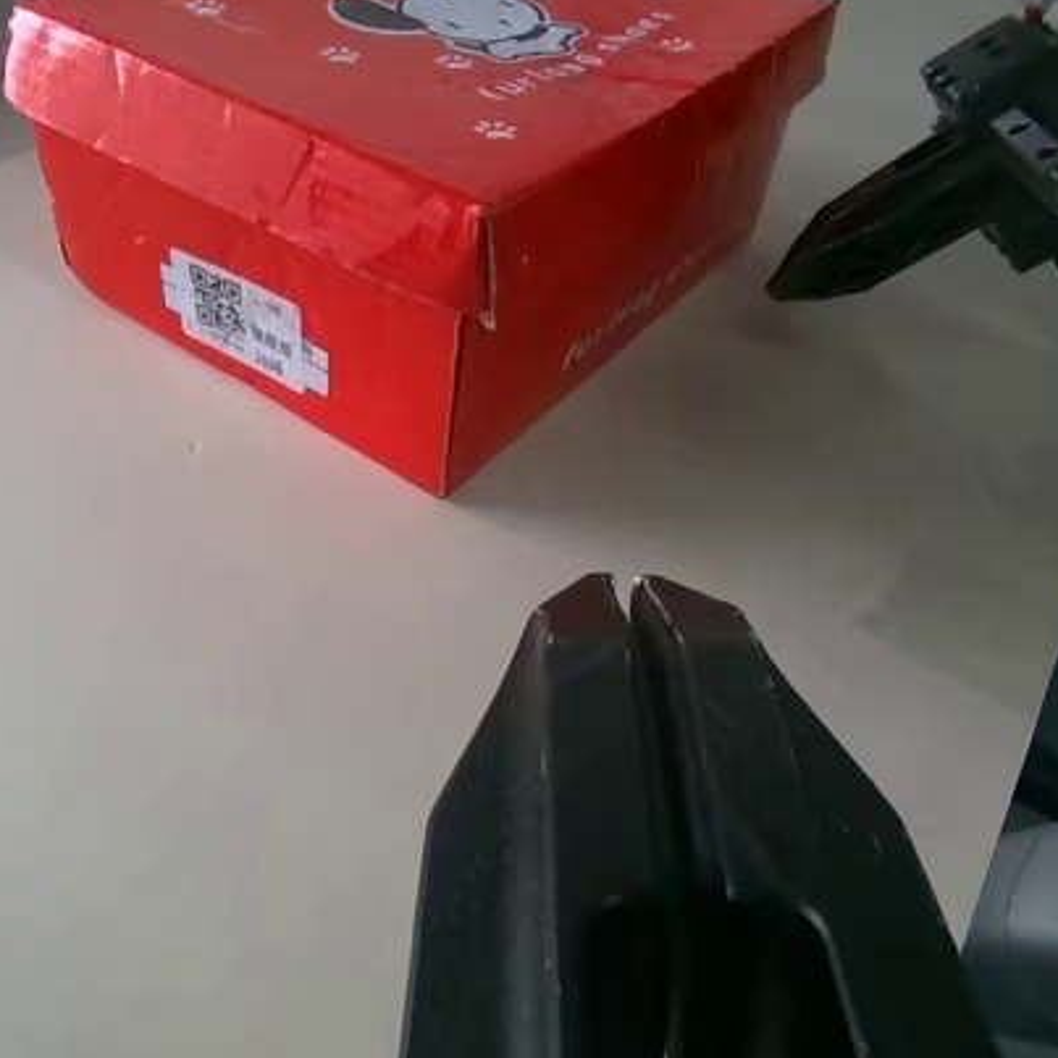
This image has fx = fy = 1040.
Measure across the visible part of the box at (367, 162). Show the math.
Actual size ~ 21.2 cm
Endpoints: (6, 48), (709, 270)
Apparent size = sqrt((709 - 6)**2 + (270 - 48)**2) = 737 px
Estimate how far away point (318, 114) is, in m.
0.23
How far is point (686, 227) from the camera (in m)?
0.31
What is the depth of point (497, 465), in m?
0.28
